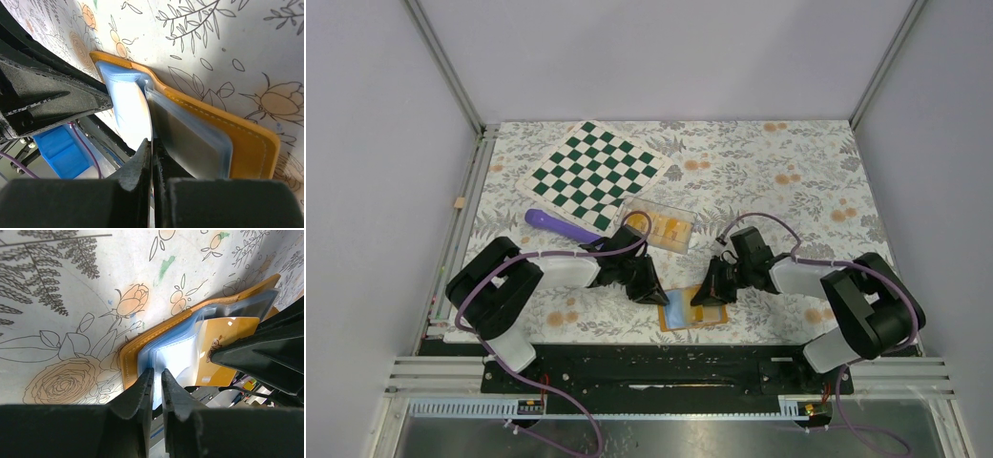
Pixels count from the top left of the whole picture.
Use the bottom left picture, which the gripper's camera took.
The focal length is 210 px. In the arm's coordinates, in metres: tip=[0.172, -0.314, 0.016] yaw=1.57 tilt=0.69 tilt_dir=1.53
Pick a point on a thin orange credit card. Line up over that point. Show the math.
Thin orange credit card: at (236, 329)
Going straight down, the gripper lands at: (156, 371)
Gap right in the picture ~ 0.071 m
Gap up in the picture ~ 0.010 m
Picture right, in the arm's axes = (cos(yaw), sin(yaw)) = (cos(1.57), sin(1.57)) = (0.001, 1.000)
Picture up, in the arm's axes = (-sin(yaw), cos(yaw)) = (-1.000, 0.001)
Move = gap right * picture right + gap up * picture up = 0.071 * (0.001, 1.000) + 0.010 * (-1.000, 0.001) = (-0.010, 0.071) m
New position = tip + move = (0.172, -0.314) + (-0.010, 0.071) = (0.162, -0.243) m
Distance to move = sqrt((-0.010)**2 + 0.071**2) = 0.072 m
Lined up already (within 0.02 m)? 0.072 >= 0.02, so no
